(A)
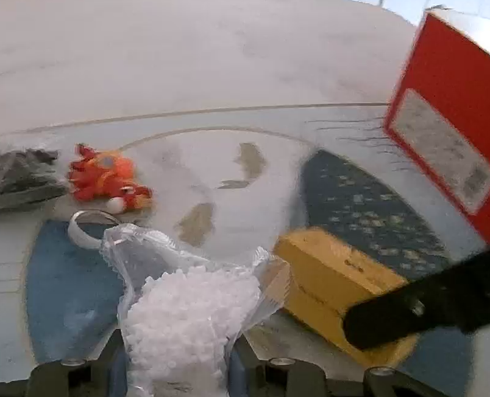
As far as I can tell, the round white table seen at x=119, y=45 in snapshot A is 37.3 cm from the camera.
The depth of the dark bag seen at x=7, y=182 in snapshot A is 20.6 cm.
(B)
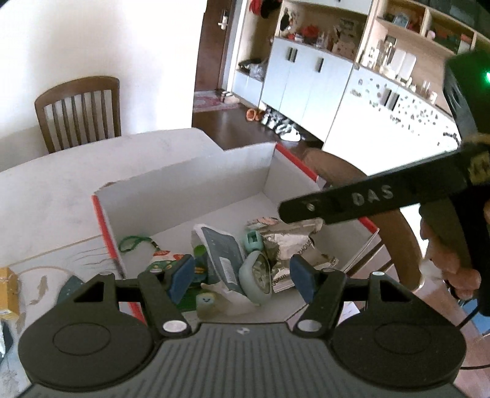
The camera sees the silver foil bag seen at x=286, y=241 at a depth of 28.7 cm.
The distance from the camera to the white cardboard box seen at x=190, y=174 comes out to 29.4 cm.
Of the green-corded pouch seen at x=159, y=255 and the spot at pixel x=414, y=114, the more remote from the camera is the spot at pixel x=414, y=114.
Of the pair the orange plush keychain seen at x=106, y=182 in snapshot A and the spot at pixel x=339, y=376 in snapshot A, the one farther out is the orange plush keychain seen at x=106, y=182 in snapshot A.
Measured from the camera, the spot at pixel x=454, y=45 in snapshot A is 28.3 cm away.
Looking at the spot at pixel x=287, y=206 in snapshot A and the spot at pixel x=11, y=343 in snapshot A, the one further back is the spot at pixel x=287, y=206 in snapshot A.
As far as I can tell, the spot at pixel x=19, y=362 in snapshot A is 16.2 cm from the camera.
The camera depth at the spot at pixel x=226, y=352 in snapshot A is 13.1 cm.
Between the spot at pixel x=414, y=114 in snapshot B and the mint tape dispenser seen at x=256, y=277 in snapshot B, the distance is 164.9 cm.
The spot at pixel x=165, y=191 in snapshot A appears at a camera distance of 25.5 cm.
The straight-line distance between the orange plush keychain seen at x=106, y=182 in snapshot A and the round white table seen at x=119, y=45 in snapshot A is 18.9 cm.
